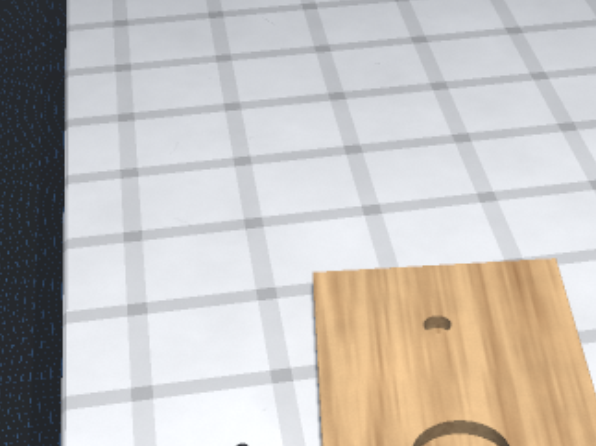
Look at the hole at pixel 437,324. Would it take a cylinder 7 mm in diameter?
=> yep
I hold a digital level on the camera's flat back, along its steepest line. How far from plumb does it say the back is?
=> roughly 34°
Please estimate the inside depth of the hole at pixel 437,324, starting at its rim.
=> roughly 7 mm
